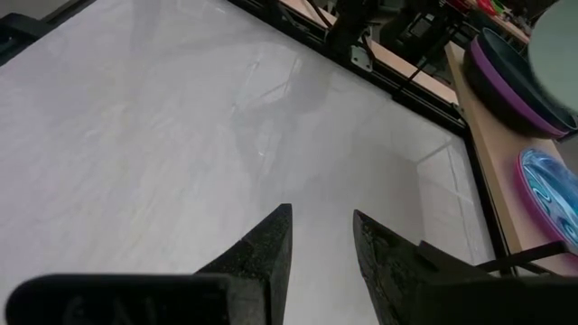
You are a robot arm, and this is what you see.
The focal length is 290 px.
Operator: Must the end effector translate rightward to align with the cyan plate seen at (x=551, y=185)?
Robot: Yes.
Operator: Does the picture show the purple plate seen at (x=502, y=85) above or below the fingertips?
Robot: Above.
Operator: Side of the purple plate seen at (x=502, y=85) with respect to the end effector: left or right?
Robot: right
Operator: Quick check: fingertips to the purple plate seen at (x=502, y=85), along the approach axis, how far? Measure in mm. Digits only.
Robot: 293
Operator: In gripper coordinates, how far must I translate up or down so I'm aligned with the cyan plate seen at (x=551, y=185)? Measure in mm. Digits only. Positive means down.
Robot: 88
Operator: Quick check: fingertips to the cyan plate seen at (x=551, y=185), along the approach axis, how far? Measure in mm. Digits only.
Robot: 219
